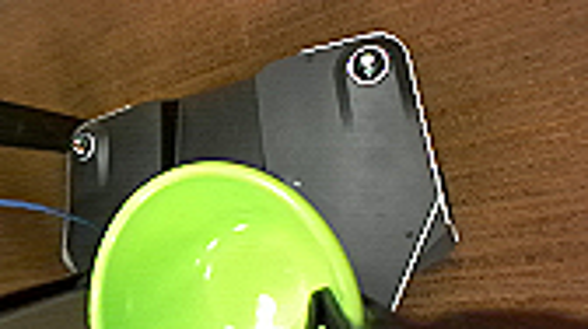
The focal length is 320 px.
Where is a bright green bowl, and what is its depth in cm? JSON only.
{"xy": [211, 253], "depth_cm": 17.0}
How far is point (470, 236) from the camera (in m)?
0.475
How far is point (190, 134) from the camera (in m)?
0.587
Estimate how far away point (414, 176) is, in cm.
39.9
